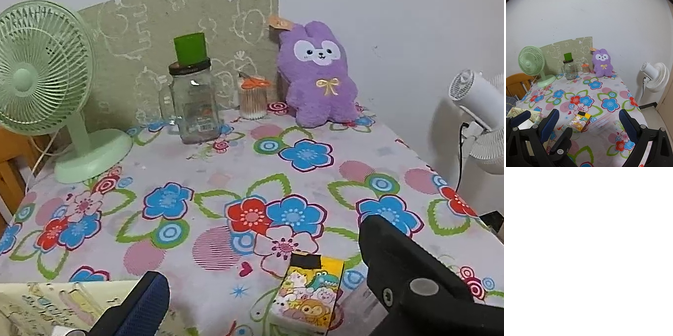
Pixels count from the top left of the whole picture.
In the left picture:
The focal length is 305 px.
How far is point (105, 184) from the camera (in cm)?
43.2
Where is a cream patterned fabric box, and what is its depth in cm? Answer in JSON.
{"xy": [53, 318], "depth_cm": 17.4}
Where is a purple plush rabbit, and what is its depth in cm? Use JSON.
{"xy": [317, 77], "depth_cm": 51.7}
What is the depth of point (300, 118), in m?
0.54
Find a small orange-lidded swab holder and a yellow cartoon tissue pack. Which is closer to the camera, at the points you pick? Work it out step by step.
Small orange-lidded swab holder: pixel (254, 99), depth ≈ 56.1 cm
Yellow cartoon tissue pack: pixel (307, 301), depth ≈ 24.1 cm
Compare the depths: 24.1 < 56.1
Answer: yellow cartoon tissue pack
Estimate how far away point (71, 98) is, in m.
0.35
